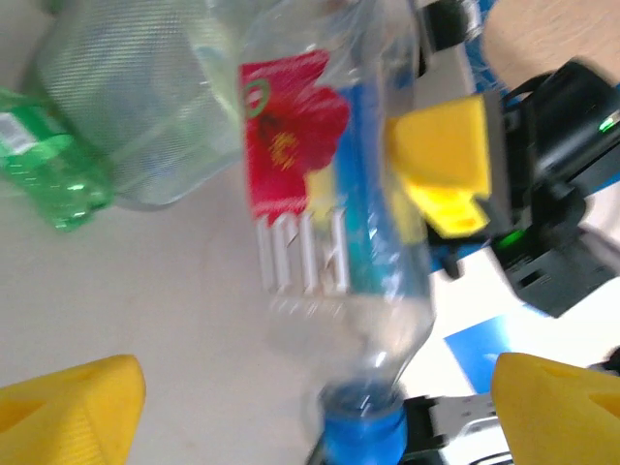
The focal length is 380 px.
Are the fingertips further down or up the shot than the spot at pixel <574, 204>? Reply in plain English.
In the shot, the fingertips appear further down.
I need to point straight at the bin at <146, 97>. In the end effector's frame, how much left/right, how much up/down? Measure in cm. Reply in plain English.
The alignment correction needed for the bin at <146, 97> in the end effector's frame is 15.0 cm left and 3.4 cm up.
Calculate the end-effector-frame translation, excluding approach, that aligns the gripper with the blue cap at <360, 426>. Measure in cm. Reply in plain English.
Lining up the fingers on the blue cap at <360, 426> means moving them 1.6 cm right and 4.7 cm down.
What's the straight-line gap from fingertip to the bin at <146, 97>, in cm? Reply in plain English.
The separation between the fingertips and the bin at <146, 97> measures 32.6 cm.
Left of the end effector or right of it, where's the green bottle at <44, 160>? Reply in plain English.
Relative to my fingers, the green bottle at <44, 160> is on my left.
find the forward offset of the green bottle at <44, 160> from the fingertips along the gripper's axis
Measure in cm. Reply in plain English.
In the pointing direction, the distance still to close between the jaws and the green bottle at <44, 160> is 23.6 cm.
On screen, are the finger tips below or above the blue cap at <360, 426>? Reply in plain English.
The finger tips appear above the blue cap at <360, 426> in the frame.
